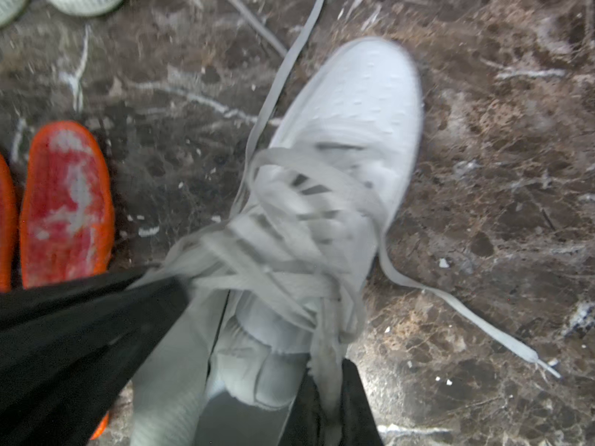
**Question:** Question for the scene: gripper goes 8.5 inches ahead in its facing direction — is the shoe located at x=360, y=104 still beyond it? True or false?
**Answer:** false

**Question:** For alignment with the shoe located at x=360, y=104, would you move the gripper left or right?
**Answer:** right

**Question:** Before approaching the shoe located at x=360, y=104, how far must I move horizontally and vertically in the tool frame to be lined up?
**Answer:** right by 0.7 inches, then up by 3.3 inches

